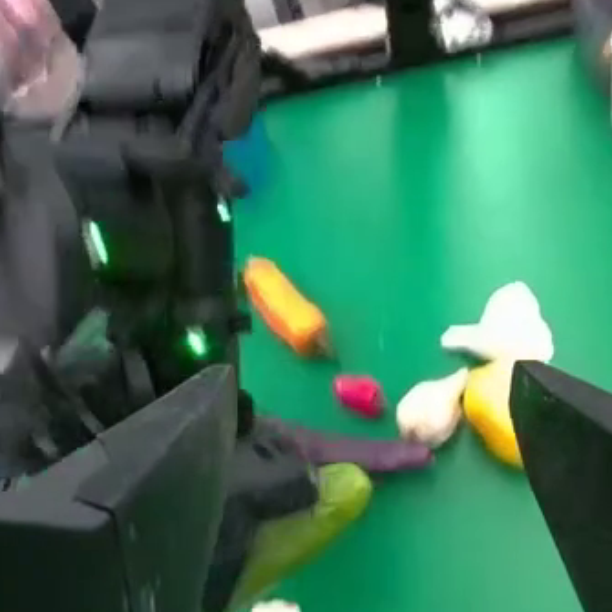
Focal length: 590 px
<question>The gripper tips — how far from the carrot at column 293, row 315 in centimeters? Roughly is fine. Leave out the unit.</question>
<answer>36</answer>
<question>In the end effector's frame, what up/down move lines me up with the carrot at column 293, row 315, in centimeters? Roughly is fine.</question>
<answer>13 down</answer>
